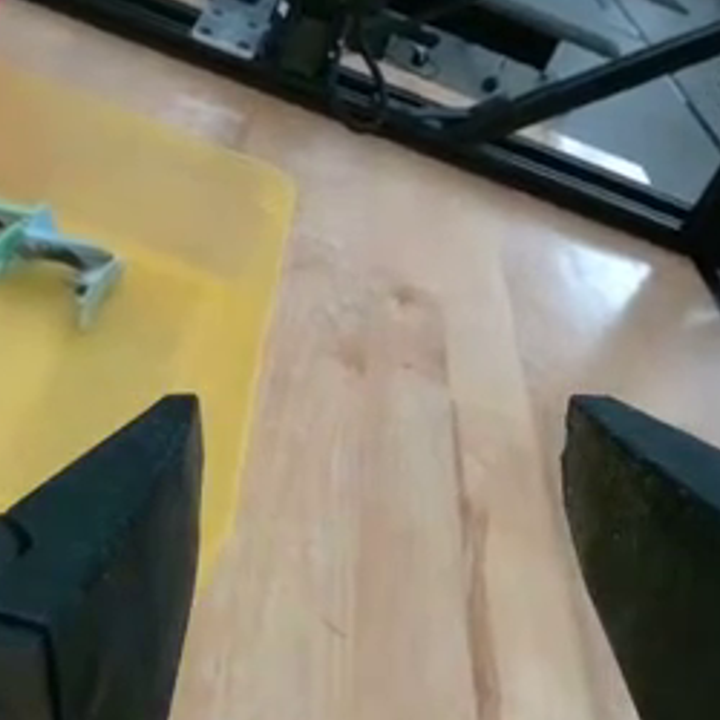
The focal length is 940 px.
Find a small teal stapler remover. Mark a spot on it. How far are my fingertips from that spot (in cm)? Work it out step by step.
Where the fingertips would meet: pixel (376, 424), depth ~ 11.0 cm
Small teal stapler remover: pixel (24, 226), depth ~ 42.1 cm
Forward = object depth - fingertip depth = 42.1 - 11.0 = 31.1 cm
Right of the fingertips ~ -13.0 cm
Down from the fingertips ~ -3.5 cm
Distance = sqrt(forward**2 + right**2 + down**2) = sqrt(31.1**2 + (-13.0)**2 + (-3.5)**2) = 33.9 cm
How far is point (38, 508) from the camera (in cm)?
7.7
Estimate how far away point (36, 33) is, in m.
0.661
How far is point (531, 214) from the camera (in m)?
0.701
